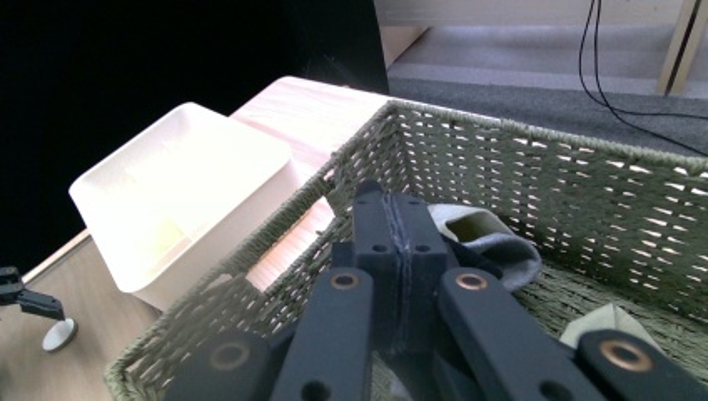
Q: camera to the point at (471, 119) distance pls
In mm, please. Format: JSON
A: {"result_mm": 245}
Q: camera to the point at (189, 141) distance pls
In mm, please. Format: JSON
A: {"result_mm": 538}
Q: camera to the point at (605, 246) distance pls
In mm, please. Format: JSON
A: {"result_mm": 236}
Q: camera to the point at (615, 152) distance pls
In mm, please. Format: JSON
A: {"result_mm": 190}
Q: camera to the point at (77, 380) distance pls
In mm, please. Format: JSON
A: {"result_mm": 350}
